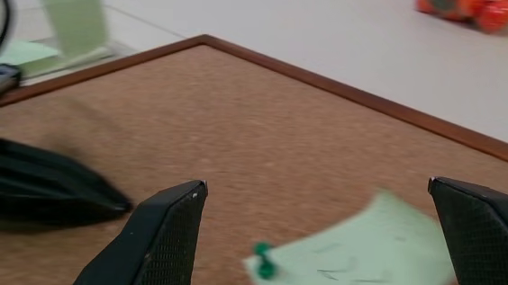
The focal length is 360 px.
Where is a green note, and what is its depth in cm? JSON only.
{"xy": [70, 0], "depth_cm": 30.6}
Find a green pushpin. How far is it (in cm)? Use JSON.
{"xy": [267, 270], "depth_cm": 13.9}
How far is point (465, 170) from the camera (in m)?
0.197
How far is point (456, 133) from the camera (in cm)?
22.4
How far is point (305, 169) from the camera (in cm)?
19.5
